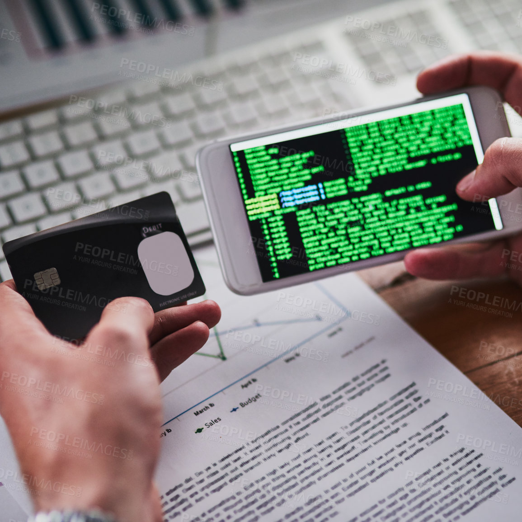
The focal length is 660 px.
[request] Could you estimate how far the white smartphone @ (x=352, y=190) is from the camera (inches)? Number only.
[reply] 11.1
[request] Distance of the point at (x=2, y=19) from the lens (inches)? Number only.
[reply] 12.9
[request] How far off is the point at (x=2, y=19) from the white smartphone @ (x=352, y=190) (inches)? Number only.
[reply] 7.8
[request] Give me the depth of the point at (x=172, y=19). Report lengths in inches. Number only.
[reply] 13.5
[request] Along the viewing direction, how far away is the point at (x=195, y=137) (inches)? Number only.
[reply] 12.3
[request] Quick sanity check: the point at (x=303, y=108) more than 30 inches out from the camera?
[reply] no
